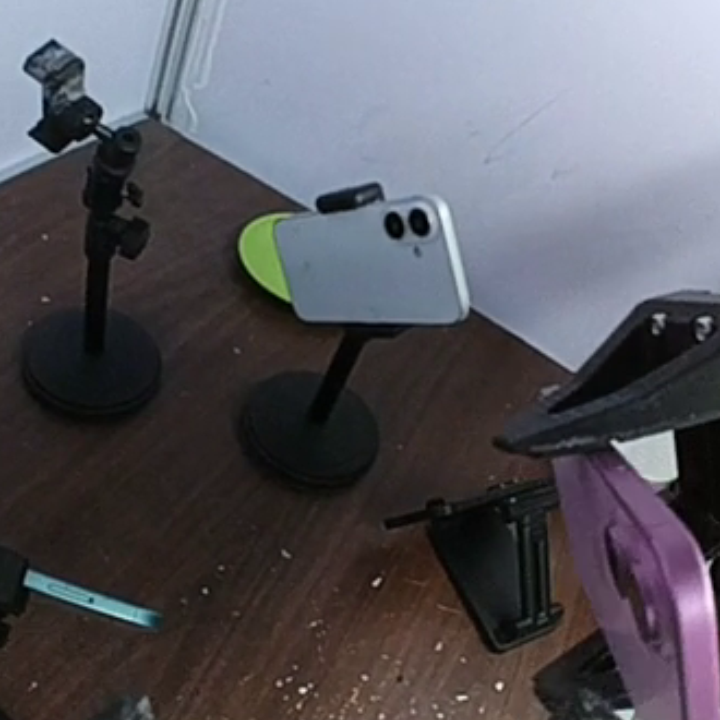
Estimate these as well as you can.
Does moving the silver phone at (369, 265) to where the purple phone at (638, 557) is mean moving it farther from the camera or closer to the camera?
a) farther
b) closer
b
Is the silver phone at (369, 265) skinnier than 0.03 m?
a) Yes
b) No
b
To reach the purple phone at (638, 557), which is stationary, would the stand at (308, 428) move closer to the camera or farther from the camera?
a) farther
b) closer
b
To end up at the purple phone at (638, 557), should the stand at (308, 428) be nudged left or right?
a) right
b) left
a
